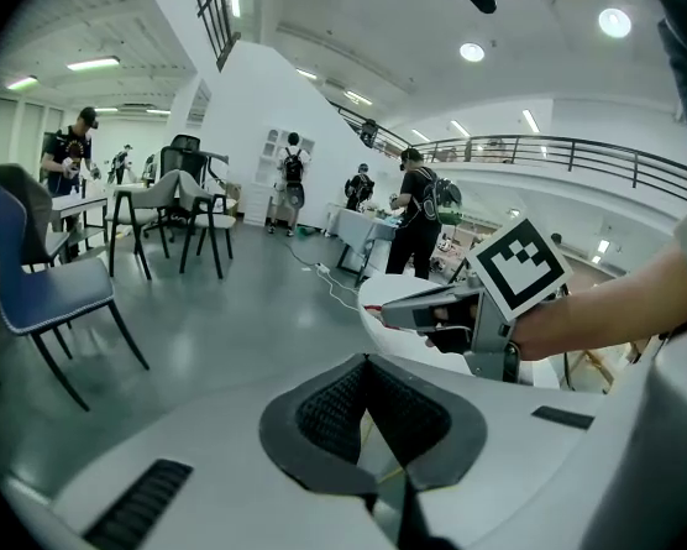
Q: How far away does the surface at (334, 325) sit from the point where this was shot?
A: 1.406 meters
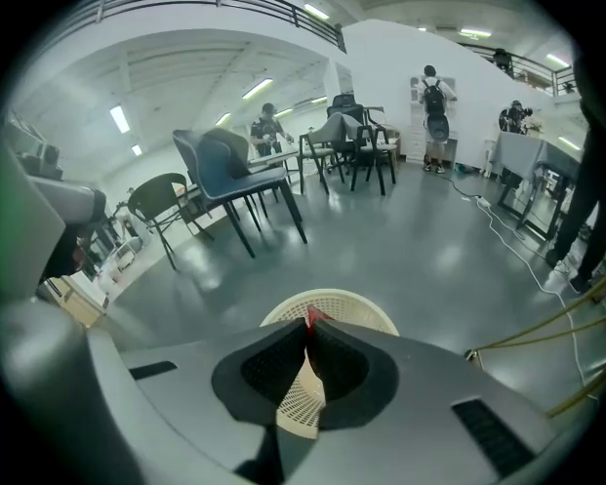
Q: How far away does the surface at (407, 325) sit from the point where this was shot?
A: 0.434 meters
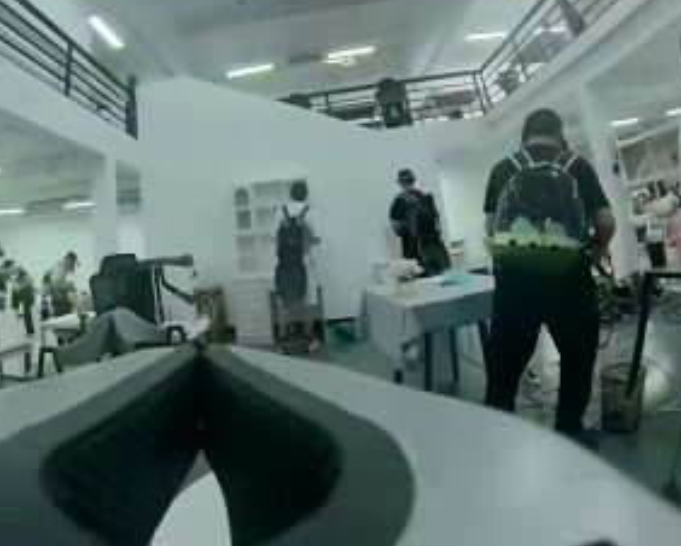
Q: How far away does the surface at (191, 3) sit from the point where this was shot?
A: 5.285 meters
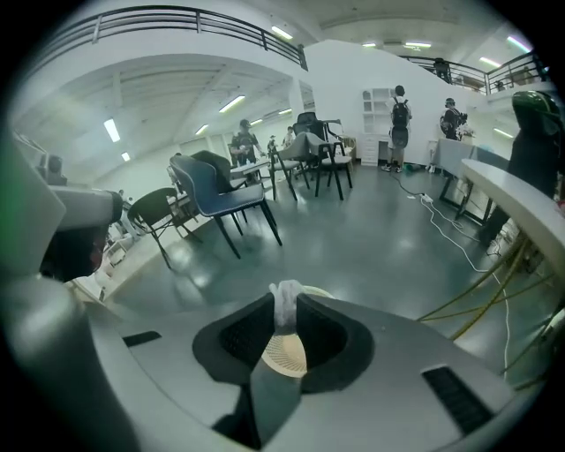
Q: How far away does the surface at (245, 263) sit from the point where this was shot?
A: 0.984 meters
